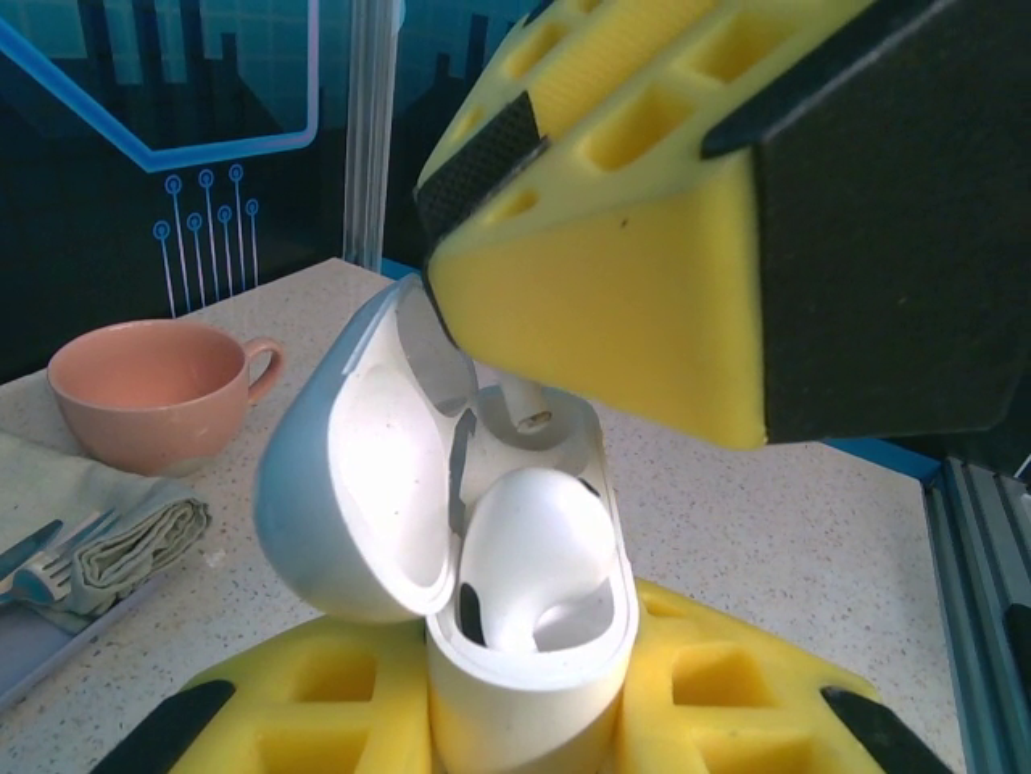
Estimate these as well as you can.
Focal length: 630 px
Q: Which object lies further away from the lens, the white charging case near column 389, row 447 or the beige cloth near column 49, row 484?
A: the beige cloth
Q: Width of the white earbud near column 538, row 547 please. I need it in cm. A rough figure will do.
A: 2cm
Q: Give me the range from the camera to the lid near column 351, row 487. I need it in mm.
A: 51mm
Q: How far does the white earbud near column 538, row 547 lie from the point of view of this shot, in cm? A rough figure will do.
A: 6cm
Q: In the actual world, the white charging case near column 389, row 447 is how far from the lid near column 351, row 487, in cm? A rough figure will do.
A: 1cm
